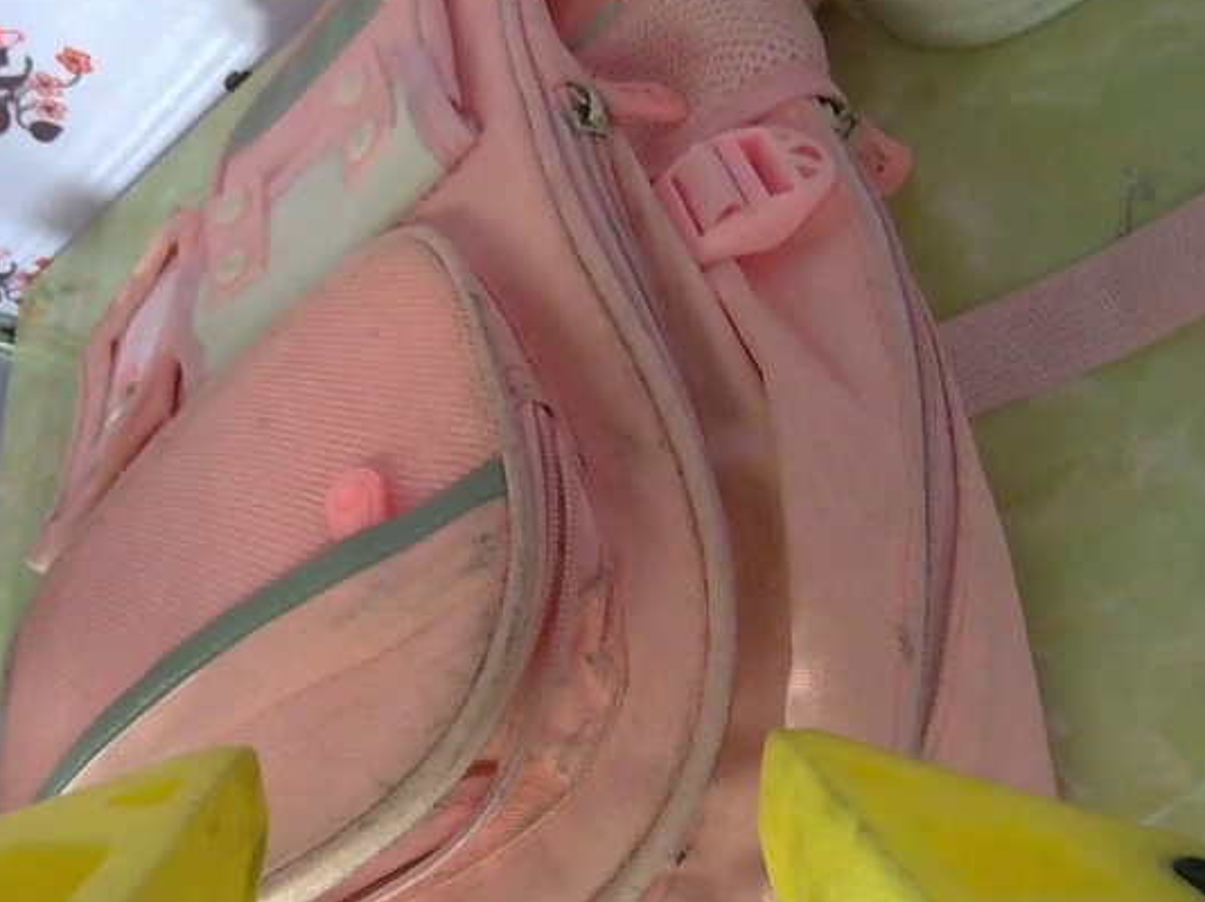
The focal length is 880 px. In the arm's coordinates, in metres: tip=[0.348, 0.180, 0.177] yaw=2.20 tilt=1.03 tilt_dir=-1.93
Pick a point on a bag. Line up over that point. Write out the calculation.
Bag: pixel (524, 467)
Going straight down, the gripper lands at: (983, 764)
Offset right in the picture ≈ -0.036 m
Offset up in the picture ≈ 0.054 m
Picture right, in the arm's axes = (cos(yaw), sin(yaw)) = (cos(2.20), sin(2.20)) = (-0.589, 0.808)
Picture up, in the arm's axes = (-sin(yaw), cos(yaw)) = (-0.808, -0.589)
Move = offset right × picture right + offset up × picture up = -0.036 × (-0.589, 0.808) + 0.054 × (-0.808, -0.589) = (-0.022, -0.061) m
Goal = tip + move = (0.348, 0.180) + (-0.022, -0.061) = (0.326, 0.119) m
Distance to move = √((-0.022)² + (-0.061)²) = 0.065 m
Lined up before the move (within 0.02 m)? 0.065 ≥ 0.02, so no
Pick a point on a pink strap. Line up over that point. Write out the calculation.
Pink strap: pixel (1142, 289)
Going straight down, the gripper lands at: (983, 764)
Offset right in the picture ≈ 0.055 m
Offset up in the picture ≈ 0.103 m
Picture right, in the arm's axes = (cos(yaw), sin(yaw)) = (cos(2.20), sin(2.20)) = (-0.589, 0.808)
Picture up, in the arm's axes = (-sin(yaw), cos(yaw)) = (-0.808, -0.589)
Move = offset right × picture right + offset up × picture up = 0.055 × (-0.589, 0.808) + 0.103 × (-0.808, -0.589) = (-0.116, -0.016) m
Goal = tip + move = (0.348, 0.180) + (-0.116, -0.016) = (0.232, 0.164) m
Distance to move = √((-0.116)² + (-0.016)²) = 0.117 m
Lined up before the move (within 0.02 m)? 0.117 ≥ 0.02, so no
